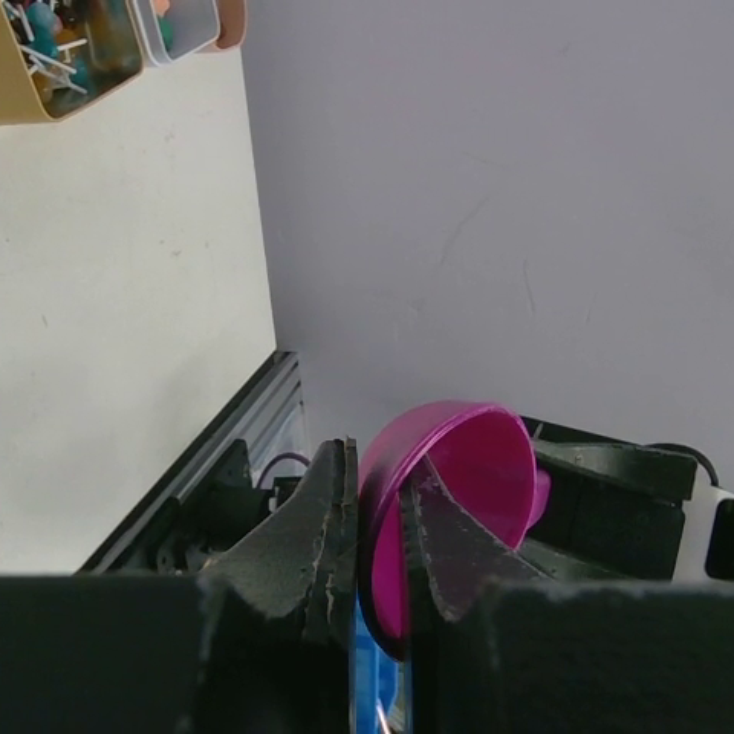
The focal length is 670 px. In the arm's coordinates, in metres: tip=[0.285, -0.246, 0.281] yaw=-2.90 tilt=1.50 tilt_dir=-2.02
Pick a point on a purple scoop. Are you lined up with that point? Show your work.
Purple scoop: pixel (500, 482)
Going straight down, the gripper lands at: (382, 456)
Offset right in the image ≈ 0.009 m
Offset up in the image ≈ -0.007 m
Image right, in the arm's axes = (cos(yaw), sin(yaw)) = (cos(-2.90), sin(-2.90)) = (-0.971, -0.239)
Image up, in the arm's axes = (-sin(yaw), cos(yaw)) = (0.239, -0.971)
Move = offset right · image right + offset up · image up = 0.009 · (-0.971, -0.239) + (-0.007) · (0.239, -0.971) = (-0.010, 0.005) m
New position = tip + move = (0.285, -0.246) + (-0.010, 0.005) = (0.275, -0.241) m
Distance to move = √((-0.010)² + 0.005²) = 0.011 m
Lined up (within 0.02 m)? 0.011 < 0.02, so yes
